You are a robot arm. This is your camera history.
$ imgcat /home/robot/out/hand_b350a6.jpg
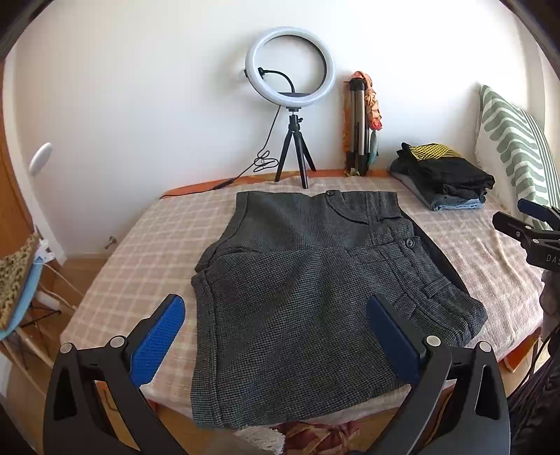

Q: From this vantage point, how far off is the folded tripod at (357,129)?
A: 539 millimetres
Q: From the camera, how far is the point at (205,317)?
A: 262 millimetres
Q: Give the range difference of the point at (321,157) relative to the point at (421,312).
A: 426 millimetres
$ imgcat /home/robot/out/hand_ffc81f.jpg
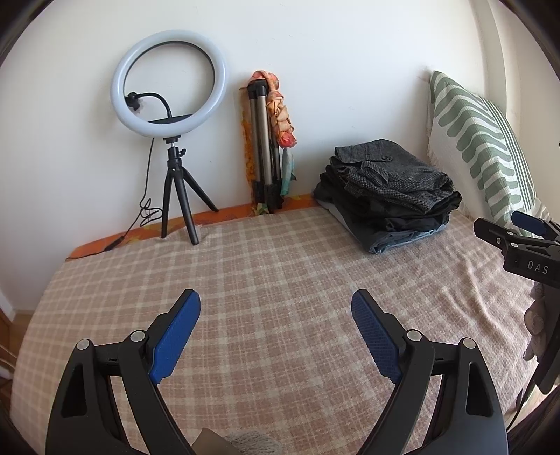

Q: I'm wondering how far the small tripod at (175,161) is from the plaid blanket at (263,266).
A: 272 millimetres
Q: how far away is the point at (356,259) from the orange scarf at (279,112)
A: 317 millimetres
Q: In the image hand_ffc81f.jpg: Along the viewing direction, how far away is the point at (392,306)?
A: 254 millimetres
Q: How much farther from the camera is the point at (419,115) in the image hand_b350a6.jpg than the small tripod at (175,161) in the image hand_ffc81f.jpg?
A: 140 millimetres
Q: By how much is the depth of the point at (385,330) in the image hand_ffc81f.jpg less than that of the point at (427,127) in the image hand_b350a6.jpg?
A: 473 millimetres
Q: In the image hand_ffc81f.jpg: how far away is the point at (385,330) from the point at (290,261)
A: 283 millimetres
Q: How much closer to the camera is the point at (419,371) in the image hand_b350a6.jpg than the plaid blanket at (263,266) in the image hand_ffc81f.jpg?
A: 297 millimetres
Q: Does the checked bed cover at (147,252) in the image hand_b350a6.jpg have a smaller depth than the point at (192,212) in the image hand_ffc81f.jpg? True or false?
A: true
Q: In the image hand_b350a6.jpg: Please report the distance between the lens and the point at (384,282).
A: 269 millimetres
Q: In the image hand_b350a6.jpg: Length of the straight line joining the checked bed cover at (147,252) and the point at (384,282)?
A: 463 millimetres
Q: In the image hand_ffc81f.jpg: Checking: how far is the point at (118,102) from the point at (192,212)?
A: 339 millimetres
